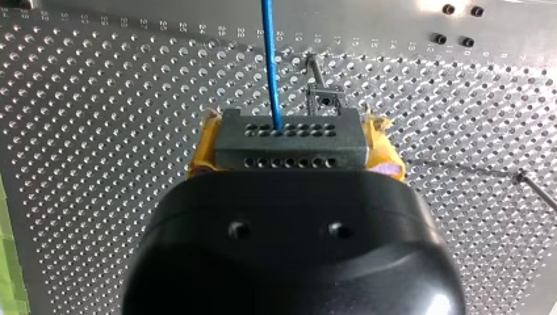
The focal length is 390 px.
Query: Can you tell how far the spot at (65, 85) is from the camera?
Result: 439 millimetres
Query: How far are the spot at (451, 159) and the spot at (530, 137) from each other?
Result: 92 millimetres
Query: Could you estimate how far the spot at (530, 137) is from the camera?
Result: 467 millimetres
Query: distance the spot at (83, 127) and the spot at (36, 116)
Result: 52 millimetres
Query: What's the camera depth reading for the spot at (36, 116)?
Result: 456 millimetres
Query: Where along the depth axis is the spot at (451, 159), counting from the camera?
Result: 483 millimetres
Query: how far away is the spot at (50, 185) from the camera in this shot
Result: 502 millimetres
